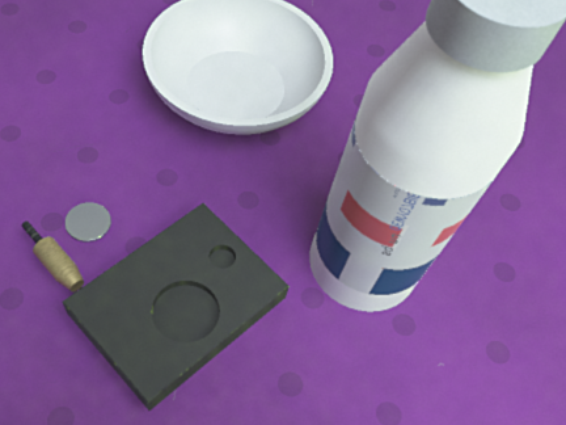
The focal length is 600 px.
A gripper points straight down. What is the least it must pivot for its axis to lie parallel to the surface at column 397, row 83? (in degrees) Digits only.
20
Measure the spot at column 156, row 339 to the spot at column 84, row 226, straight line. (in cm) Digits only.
6
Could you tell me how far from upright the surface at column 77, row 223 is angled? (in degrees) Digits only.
90
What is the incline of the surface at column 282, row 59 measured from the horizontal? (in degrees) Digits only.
37
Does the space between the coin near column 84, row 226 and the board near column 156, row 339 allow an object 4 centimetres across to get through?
No
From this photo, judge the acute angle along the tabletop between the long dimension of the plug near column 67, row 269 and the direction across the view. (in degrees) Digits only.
46
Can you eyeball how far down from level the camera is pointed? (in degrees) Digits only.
55
